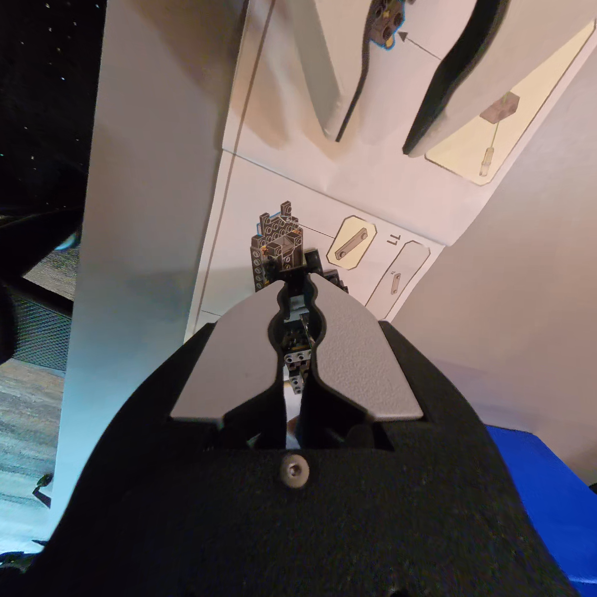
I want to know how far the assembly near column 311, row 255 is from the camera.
Around 14.0 cm.
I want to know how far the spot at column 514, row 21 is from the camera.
Around 5.2 cm.
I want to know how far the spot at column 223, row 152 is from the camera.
Around 11.9 cm.
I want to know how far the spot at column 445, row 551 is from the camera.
Around 4.0 cm.
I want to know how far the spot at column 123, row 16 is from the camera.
Around 9.7 cm.
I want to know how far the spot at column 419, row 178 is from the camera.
Around 12.4 cm.
